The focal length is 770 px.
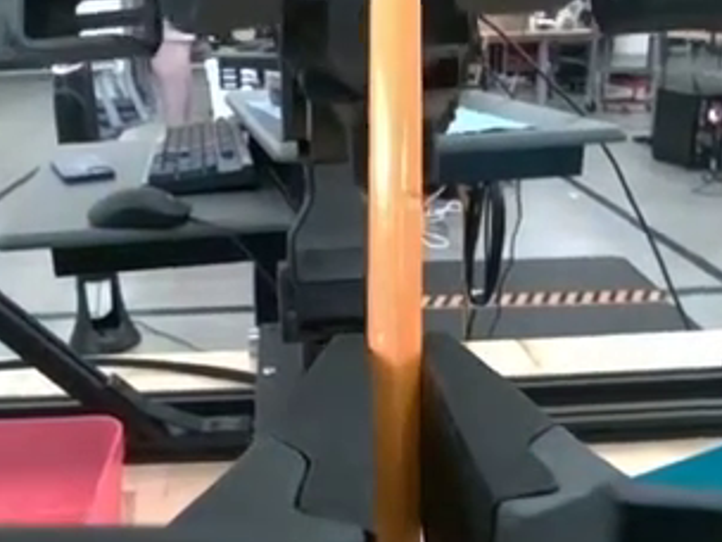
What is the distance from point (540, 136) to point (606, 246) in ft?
8.643

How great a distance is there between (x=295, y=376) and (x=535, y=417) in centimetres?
54.9

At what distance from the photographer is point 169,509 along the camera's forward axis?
0.506 m

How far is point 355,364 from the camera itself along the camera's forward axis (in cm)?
9.4

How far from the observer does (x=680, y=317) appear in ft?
9.122

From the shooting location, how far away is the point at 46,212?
0.954m

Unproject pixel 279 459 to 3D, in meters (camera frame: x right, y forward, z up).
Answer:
(-0.007, 0.069, -0.017)

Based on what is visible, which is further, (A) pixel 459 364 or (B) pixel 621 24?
(B) pixel 621 24

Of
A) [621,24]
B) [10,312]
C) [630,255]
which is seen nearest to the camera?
[621,24]

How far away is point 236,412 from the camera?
0.593m

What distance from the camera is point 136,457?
21.82 inches

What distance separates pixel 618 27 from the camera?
0.193 m

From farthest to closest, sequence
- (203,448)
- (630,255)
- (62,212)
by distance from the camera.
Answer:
(630,255), (62,212), (203,448)

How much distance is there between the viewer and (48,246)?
872mm

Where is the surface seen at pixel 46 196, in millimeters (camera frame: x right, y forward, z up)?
(-437, 1031, 103)

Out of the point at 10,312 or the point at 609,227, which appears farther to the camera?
the point at 609,227

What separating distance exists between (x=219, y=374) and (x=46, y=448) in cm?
19.9

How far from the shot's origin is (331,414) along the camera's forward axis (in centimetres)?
7.9

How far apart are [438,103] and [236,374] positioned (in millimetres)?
440

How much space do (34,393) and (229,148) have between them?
1.931 feet

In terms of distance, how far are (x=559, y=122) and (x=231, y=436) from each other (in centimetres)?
69.5

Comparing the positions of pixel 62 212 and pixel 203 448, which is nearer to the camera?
pixel 203 448

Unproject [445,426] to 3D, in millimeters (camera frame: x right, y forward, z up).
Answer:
(9, 83, -16)
